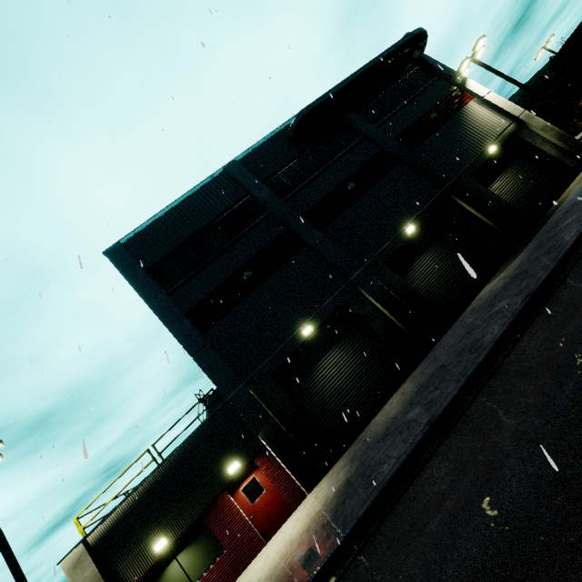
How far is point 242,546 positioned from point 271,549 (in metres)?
1.70

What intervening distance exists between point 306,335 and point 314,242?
492 cm

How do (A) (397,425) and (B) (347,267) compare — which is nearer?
(A) (397,425)

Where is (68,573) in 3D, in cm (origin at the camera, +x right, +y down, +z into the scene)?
(-803, 1020, 1051)

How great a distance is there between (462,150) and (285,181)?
11021mm

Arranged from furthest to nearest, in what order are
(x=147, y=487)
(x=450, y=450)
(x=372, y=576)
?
(x=147, y=487) > (x=450, y=450) > (x=372, y=576)

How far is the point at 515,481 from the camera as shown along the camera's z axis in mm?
4375

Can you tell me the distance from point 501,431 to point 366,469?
4.46 meters

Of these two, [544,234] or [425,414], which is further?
[544,234]

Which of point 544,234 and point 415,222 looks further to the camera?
point 415,222

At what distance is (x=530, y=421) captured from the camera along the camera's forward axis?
5.09 meters

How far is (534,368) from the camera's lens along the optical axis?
621cm

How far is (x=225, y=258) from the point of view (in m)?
15.2

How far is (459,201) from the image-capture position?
1630cm

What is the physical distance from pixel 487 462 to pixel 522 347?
11.7 ft

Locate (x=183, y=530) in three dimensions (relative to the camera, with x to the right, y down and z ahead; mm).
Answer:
(-4117, 9154, 11117)

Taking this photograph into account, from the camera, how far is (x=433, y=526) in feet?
16.5

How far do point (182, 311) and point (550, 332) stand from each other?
13.6 m

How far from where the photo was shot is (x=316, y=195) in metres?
16.6

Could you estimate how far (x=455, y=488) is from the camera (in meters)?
5.32

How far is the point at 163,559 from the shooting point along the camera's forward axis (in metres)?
10.9

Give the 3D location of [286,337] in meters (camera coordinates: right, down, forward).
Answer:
(-0.19, 2.21, 13.73)

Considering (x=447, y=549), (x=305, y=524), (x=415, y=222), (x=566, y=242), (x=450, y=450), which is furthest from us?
(x=415, y=222)
